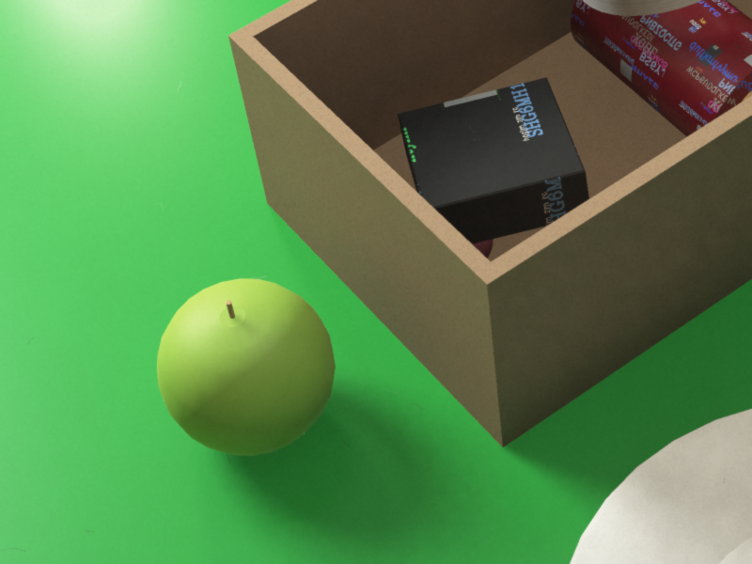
What's the range from the camera to the box at (x=495, y=161)? Measure in inches.
About 33.8 inches from the camera.
If you measured straight from the spot at (x=497, y=532) to the spot at (x=556, y=202) with a ruler, what would you get? Measure in inches.
I'd say 6.1 inches.
How long would a straight line from the spot at (x=76, y=287) to the box at (x=495, y=161) be? Measure in inches.
Somewhere around 9.1 inches.
I need to know which of the spot at (x=76, y=287) and the spot at (x=575, y=305) is farther from the camera.
That would be the spot at (x=76, y=287).
distance from camera to the spot at (x=527, y=2)? Measure in inches.
It's about 38.1 inches away.
